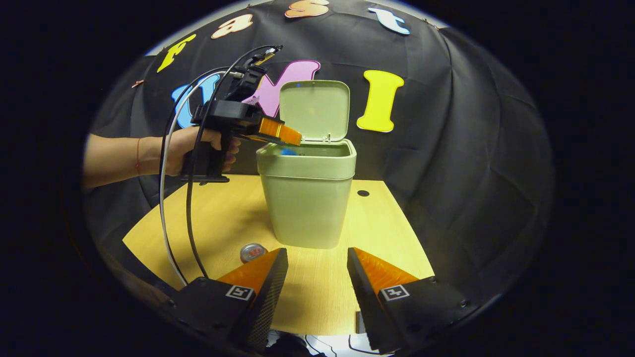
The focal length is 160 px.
**Check whether the distance from the camera to the open bin at x=307, y=198 is below 200 mm.
a: No
b: Yes**
a

**How far from the pop can at x=253, y=252 is the spot at x=392, y=217?
a: 702 mm
b: 469 mm**
b

**Pick the farther one: the spot at x=221, y=204 or the pop can at x=253, y=252.
a: the pop can at x=253, y=252
b: the spot at x=221, y=204**
b

